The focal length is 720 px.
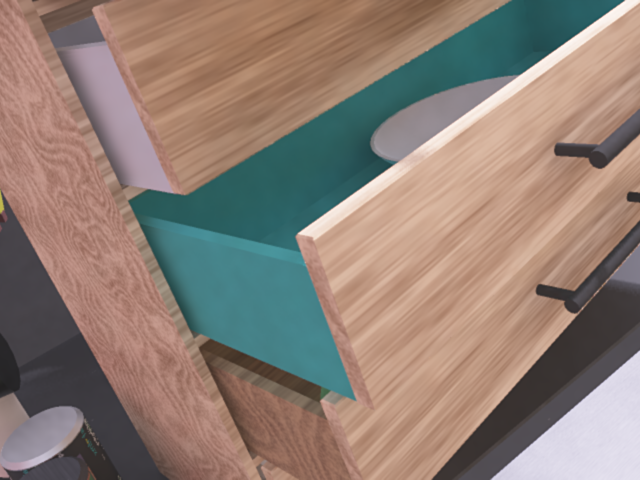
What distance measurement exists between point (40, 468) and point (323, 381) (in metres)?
0.304

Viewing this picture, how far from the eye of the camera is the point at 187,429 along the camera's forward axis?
21.71 inches

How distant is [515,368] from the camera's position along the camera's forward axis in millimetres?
479

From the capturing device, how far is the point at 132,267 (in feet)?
1.464

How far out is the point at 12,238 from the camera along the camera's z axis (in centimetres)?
116.3

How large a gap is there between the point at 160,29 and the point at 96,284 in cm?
23.6

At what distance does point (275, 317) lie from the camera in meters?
0.369

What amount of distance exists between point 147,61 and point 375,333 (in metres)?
0.166

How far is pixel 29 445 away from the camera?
0.611 metres

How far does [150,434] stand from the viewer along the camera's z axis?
0.647 metres

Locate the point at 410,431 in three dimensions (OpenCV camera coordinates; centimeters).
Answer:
(5.2, 11.0, 41.4)

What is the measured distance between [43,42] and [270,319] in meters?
0.183

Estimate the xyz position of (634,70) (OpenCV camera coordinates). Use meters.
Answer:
(0.204, -0.110, 0.463)

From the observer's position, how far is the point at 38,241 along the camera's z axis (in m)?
0.571

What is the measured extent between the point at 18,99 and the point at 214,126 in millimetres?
142

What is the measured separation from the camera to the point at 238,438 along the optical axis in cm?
49.1

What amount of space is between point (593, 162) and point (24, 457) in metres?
0.495

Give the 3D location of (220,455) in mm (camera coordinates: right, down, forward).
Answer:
(-72, 156, 525)
